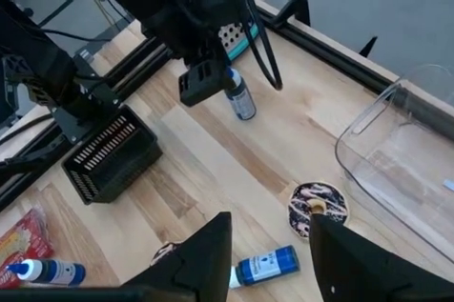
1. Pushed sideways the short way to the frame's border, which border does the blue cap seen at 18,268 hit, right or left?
left
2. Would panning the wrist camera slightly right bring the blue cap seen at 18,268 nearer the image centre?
no
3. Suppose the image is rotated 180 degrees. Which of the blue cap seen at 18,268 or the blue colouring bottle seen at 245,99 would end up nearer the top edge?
the blue cap
